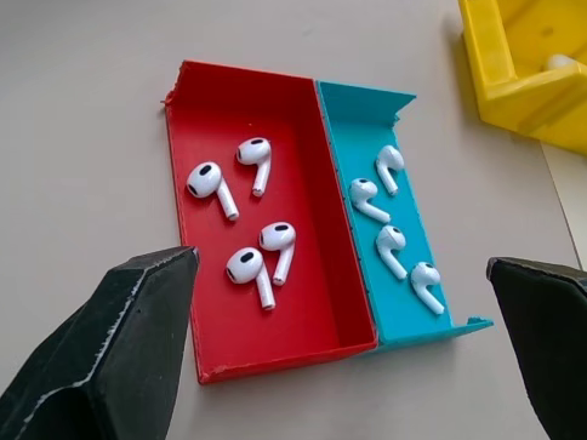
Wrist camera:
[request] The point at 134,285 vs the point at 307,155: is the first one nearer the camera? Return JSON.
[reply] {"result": true}
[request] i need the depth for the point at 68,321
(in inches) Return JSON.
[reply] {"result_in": 2.7}
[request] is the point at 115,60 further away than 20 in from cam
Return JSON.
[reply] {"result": false}
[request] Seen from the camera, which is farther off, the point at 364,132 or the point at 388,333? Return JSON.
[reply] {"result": "point at 364,132"}
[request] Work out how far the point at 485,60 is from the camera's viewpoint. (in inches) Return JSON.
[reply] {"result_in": 13.3}
